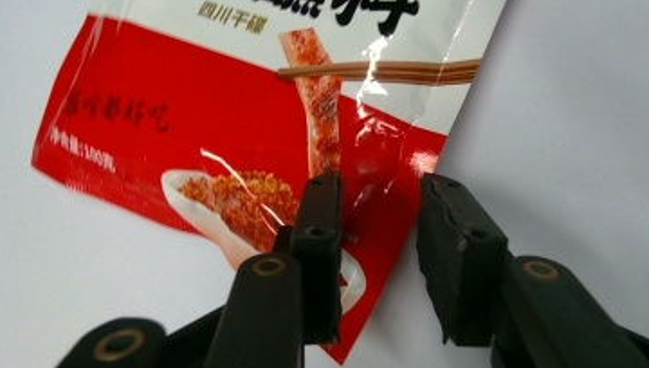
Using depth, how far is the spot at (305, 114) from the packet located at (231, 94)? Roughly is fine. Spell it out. Twenty-nine millimetres.
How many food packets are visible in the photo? One packet
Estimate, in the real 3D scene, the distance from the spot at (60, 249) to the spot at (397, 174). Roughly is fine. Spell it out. One hundred forty-nine millimetres.
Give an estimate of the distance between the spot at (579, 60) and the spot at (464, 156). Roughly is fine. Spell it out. Forty millimetres.
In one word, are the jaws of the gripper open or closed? Open
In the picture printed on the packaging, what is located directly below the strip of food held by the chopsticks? A white dish of reddish-brown seasoning is below the strip of food.
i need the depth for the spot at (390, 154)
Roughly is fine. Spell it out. Ninety-two millimetres.
